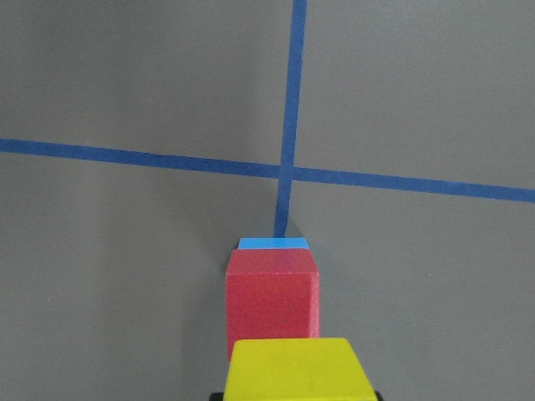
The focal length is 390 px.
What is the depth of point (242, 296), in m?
0.21
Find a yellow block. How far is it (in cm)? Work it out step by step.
Location: (288, 369)
Edge pixels: (229, 369), (362, 369)
Size in pixels = 362 - 229 = 133 px
True size: about 5.0 cm
Distance = focal length * true size / size in pixels = 390 * 5.0 / 133 = 14.7 cm
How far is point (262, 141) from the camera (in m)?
0.29
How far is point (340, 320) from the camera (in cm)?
30.9
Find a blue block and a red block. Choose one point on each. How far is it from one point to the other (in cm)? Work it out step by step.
Blue block: at (246, 242), depth: about 28.8 cm
Red block: at (272, 283), depth: about 20.8 cm
Gap in the image plane: about 2.3 cm
Depth gap = 28.8 - 20.8 = 8.0 cm
Distance = sqrt(gap in the image plane^2 + depth gap^2) = sqrt(2.3^2 + 8.0^2) = 8.3 cm
